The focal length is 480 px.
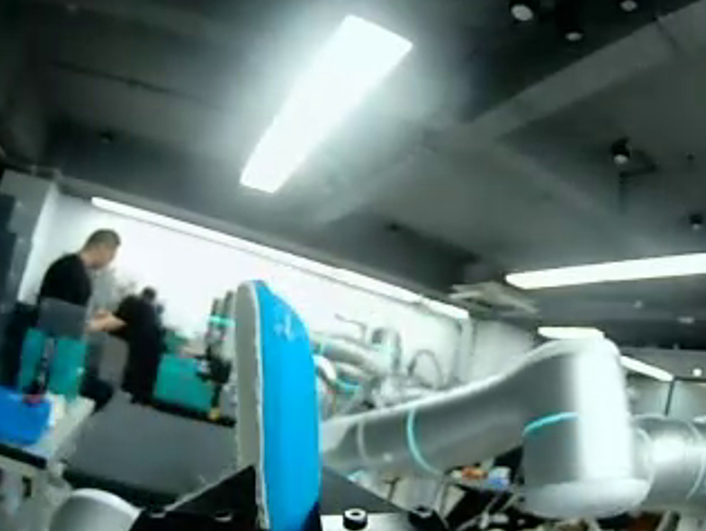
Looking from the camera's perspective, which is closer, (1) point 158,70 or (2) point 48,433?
(2) point 48,433

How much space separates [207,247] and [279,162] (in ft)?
7.952

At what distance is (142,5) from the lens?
8.192 ft

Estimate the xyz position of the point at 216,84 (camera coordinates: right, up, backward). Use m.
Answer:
(-0.979, 1.373, -3.254)

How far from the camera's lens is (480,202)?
13.175 ft

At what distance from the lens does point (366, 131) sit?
134.89 inches

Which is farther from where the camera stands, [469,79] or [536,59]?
[469,79]

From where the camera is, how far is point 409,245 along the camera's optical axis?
5403 mm

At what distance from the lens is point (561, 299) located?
537.1cm

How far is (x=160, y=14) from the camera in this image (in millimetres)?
2569

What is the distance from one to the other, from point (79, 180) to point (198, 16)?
108.65 inches

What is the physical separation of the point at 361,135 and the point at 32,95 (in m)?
3.370

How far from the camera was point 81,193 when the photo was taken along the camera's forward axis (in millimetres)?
4711

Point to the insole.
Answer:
(279, 514)

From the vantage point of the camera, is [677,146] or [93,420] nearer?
[93,420]

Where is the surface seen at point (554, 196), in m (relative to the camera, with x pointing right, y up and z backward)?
(1.600, 0.560, -3.485)

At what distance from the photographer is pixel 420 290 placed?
537.6 centimetres

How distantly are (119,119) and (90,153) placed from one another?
0.794 m
